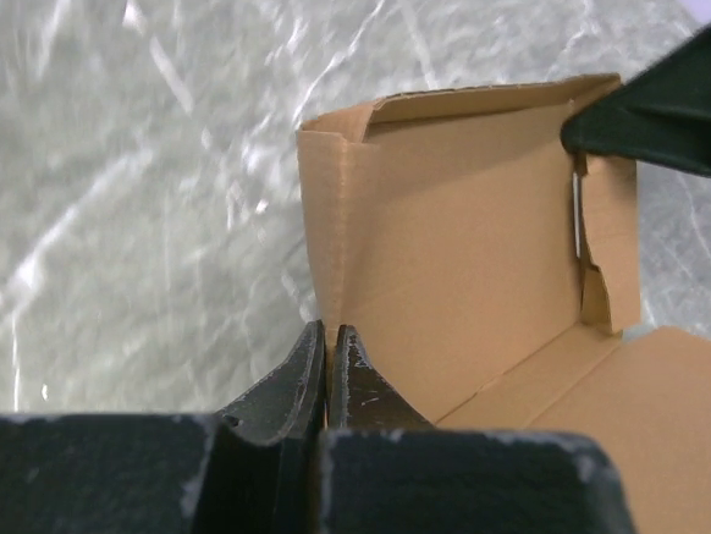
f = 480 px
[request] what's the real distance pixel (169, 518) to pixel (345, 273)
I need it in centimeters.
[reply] approximately 10.0 centimeters
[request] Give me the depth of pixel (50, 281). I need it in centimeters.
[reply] approximately 23.0 centimeters
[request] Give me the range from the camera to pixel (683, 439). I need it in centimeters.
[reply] approximately 20.7 centimeters
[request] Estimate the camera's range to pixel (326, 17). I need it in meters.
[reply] approximately 0.371 meters
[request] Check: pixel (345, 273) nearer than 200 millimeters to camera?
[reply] yes
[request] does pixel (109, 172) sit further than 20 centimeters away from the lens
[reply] yes
